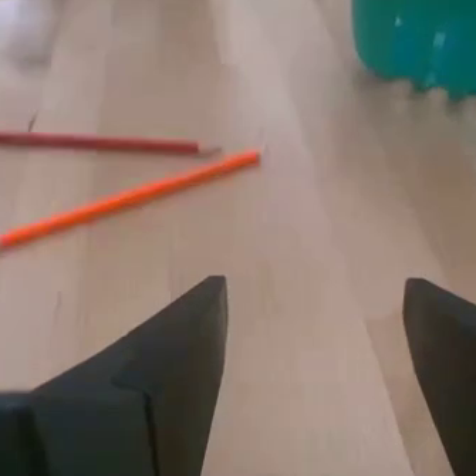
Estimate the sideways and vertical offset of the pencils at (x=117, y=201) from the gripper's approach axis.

4.3 inches to the left; 1.1 inches down

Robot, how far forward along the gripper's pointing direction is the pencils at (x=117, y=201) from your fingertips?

~6.8 inches

